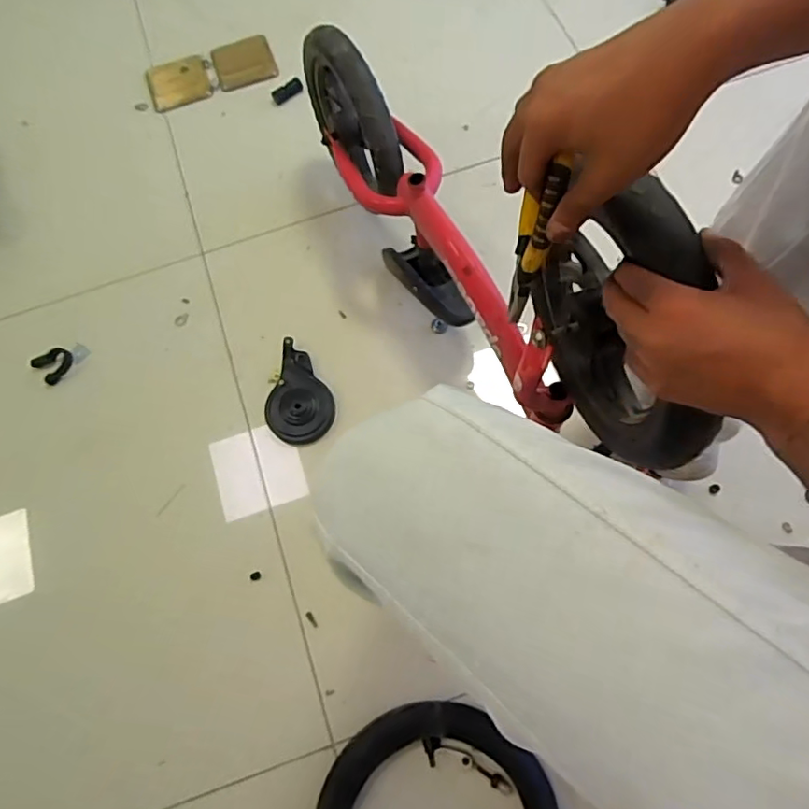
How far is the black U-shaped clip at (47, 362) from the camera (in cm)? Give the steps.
Edge pixels: (43, 380), (73, 355)
Physical size ~ 6.4 cm
Size in pixels = sqrt((73 - 43)**2 + (380 - 355)**2) = 39 px
Focal length ~ 570 px
Distance = focal length * physical size / size in pixels = 570 * 6.4 / 39 = 93.5 cm
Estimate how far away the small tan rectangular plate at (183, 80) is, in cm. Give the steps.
Edge pixels: (149, 92), (209, 75)
Physical size ~ 12.5 cm
Size in pixels = sqrt((209 - 149)**2 + (92 - 75)**2) = 62 px
Distance = focal length * physical size / size in pixels = 570 * 12.5 / 62 = 114.9 cm
